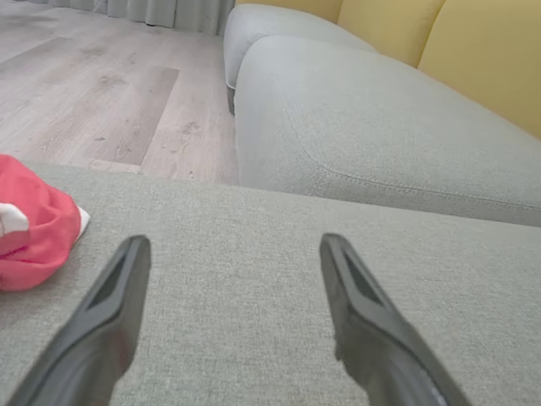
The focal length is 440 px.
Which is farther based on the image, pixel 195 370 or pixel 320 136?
pixel 320 136

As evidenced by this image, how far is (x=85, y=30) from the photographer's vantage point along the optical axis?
2.652 metres

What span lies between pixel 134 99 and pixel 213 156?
1.805 feet

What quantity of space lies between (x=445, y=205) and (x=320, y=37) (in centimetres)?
118.9

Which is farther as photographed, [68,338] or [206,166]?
[206,166]

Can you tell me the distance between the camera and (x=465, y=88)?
4.235 ft

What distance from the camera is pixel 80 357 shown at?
6.9 centimetres

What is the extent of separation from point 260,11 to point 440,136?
5.593ft

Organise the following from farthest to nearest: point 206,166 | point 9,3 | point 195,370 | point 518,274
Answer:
point 9,3 → point 206,166 → point 518,274 → point 195,370

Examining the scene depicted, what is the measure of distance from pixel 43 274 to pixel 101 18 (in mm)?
3490

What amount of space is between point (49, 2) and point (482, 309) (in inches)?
150.38

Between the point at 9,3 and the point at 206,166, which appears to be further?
the point at 9,3

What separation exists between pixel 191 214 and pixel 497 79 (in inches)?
43.71

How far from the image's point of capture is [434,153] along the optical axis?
0.639m

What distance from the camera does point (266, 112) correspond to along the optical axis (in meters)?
0.867

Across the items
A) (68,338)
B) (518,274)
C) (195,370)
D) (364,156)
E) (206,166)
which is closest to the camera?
(68,338)

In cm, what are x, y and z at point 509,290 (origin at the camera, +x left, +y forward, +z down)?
(-15.9, 30.0, 5.8)

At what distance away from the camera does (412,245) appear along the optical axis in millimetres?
335

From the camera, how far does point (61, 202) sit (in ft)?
0.776

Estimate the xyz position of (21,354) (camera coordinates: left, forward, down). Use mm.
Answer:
(106, 174, 65)

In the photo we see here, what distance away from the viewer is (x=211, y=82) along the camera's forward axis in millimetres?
2132

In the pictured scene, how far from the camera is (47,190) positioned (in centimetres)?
24.1

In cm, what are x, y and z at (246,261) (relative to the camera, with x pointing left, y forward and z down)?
(1.5, 26.7, 3.6)
